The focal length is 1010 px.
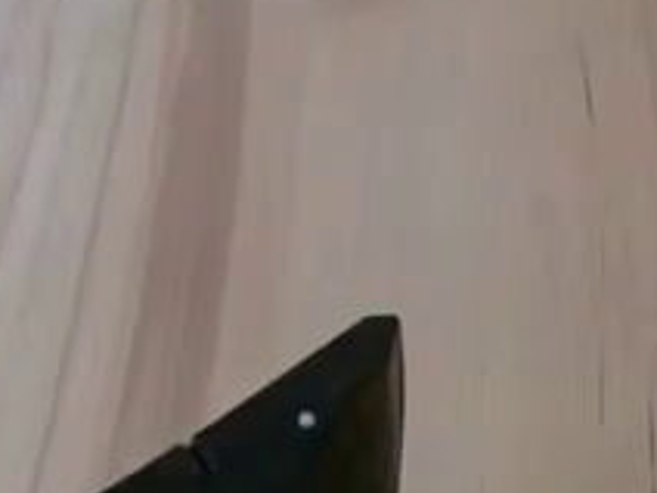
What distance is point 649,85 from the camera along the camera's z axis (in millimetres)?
200

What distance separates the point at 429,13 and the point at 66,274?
0.392 ft

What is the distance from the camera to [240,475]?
0.239ft

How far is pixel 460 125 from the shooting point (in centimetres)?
22.6

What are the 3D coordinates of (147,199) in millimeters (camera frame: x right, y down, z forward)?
(-47, -13, 280)

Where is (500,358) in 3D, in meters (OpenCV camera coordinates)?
(0.033, 0.021, 0.191)

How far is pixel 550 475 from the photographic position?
0.174m

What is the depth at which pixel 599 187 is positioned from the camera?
0.643ft

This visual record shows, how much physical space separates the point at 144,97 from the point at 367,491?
0.232 metres

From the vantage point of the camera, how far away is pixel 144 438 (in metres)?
0.238

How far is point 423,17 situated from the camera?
0.252 m

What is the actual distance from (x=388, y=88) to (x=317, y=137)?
22mm

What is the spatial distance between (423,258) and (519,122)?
0.037 m

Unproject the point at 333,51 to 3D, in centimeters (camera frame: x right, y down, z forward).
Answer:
(0.2, -5.1, 26.7)

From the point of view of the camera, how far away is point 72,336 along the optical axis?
0.271 meters

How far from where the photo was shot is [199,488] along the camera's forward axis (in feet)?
0.234
